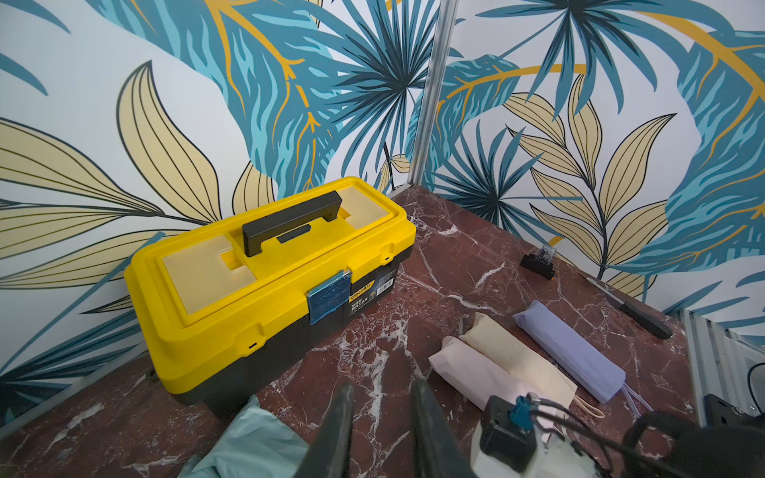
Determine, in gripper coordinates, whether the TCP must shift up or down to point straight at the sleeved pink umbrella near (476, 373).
Go down.
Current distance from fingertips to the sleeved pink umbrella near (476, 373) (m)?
About 0.363 metres straight-line.
